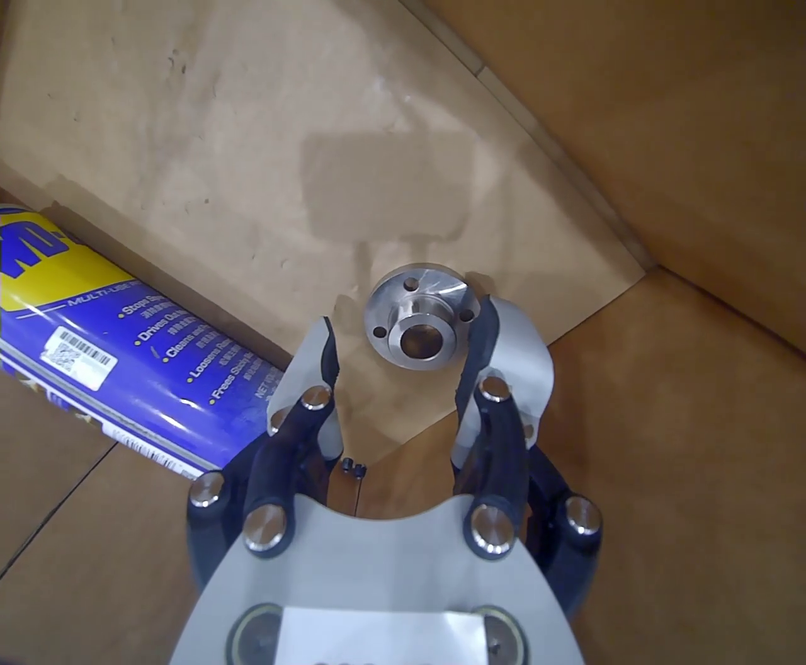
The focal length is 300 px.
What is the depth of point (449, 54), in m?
0.10
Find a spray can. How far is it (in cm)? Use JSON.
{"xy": [107, 354], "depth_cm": 11.2}
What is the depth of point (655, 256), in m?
0.12
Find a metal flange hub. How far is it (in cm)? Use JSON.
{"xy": [417, 320], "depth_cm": 13.3}
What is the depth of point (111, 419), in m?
0.12
